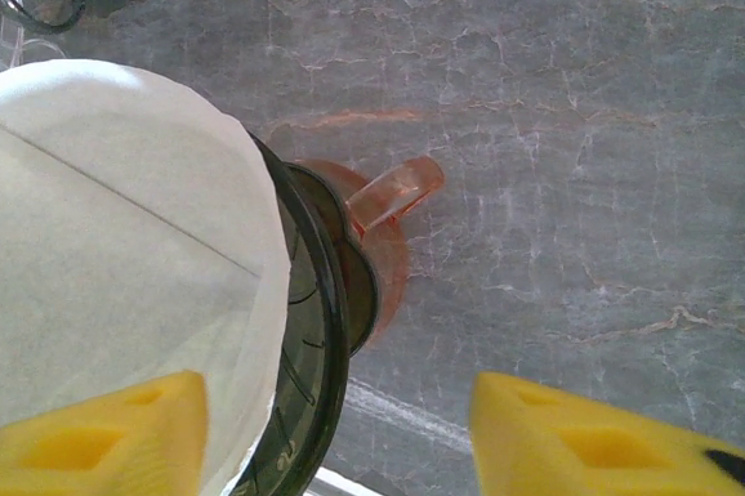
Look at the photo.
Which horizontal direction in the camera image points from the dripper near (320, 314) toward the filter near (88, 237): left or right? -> left
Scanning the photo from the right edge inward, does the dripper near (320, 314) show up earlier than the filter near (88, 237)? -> yes
